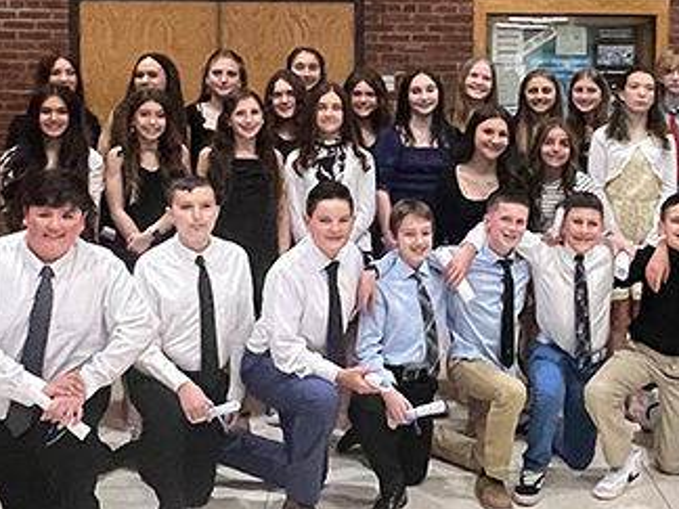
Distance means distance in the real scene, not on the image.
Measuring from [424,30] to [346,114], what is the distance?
11.7ft

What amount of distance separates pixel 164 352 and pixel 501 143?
1.75m

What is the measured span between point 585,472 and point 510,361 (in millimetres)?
597

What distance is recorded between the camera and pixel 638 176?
5.45 metres

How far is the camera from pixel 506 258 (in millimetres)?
4682

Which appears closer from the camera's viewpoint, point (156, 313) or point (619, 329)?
point (156, 313)

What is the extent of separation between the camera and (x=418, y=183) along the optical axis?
547 cm

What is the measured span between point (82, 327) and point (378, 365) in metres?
1.09

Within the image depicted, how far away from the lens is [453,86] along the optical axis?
8.98 meters

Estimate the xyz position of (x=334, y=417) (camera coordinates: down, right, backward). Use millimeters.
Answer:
(581, -13, -4248)

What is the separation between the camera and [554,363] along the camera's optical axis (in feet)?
15.5

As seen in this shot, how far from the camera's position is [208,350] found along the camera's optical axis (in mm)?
4411

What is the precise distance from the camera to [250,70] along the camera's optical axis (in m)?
8.77

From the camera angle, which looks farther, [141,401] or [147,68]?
[147,68]

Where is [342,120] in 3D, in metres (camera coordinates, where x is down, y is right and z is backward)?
(-0.60, 0.02, -5.39)

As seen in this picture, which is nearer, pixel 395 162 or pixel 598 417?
pixel 598 417

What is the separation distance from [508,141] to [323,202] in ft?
3.86

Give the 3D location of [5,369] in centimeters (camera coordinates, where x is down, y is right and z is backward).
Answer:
(37, -106, -394)

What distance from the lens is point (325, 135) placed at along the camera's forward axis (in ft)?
17.7

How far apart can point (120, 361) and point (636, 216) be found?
2.56 metres

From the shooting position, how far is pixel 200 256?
14.6ft
